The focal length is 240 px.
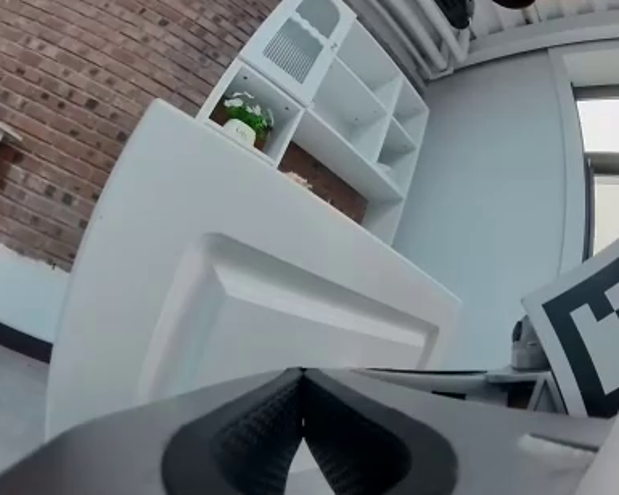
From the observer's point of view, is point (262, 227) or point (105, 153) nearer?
point (262, 227)

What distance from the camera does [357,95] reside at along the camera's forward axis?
1.07 metres

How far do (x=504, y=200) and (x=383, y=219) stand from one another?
0.69 metres

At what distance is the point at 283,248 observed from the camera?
0.444 ft

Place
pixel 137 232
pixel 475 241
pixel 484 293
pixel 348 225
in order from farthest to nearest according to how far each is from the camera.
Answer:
pixel 475 241 → pixel 484 293 → pixel 348 225 → pixel 137 232

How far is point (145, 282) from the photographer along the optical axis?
9.7 cm

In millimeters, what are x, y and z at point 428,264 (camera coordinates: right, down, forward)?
(695, 97, 1339)

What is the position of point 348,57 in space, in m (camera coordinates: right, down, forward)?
(0.217, -1.053, 1.140)

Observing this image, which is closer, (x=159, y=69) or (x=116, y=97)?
(x=116, y=97)

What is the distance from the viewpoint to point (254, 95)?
803mm

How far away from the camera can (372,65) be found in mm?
1150

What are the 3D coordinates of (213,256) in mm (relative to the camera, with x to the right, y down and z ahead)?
(-49, 4, 118)

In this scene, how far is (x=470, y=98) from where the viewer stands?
1485mm

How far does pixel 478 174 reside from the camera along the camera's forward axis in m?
1.29

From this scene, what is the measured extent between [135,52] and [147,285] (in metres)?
1.19

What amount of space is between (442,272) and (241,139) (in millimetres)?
1198

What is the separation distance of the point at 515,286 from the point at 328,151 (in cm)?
109.6

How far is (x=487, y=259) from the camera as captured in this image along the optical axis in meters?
1.10

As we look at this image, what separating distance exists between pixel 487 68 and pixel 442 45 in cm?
40.4

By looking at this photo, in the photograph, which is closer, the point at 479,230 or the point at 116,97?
the point at 116,97

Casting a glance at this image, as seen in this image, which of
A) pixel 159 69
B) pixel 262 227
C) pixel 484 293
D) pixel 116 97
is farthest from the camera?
pixel 484 293

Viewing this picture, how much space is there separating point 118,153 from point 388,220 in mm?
1275

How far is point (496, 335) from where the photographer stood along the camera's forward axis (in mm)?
943
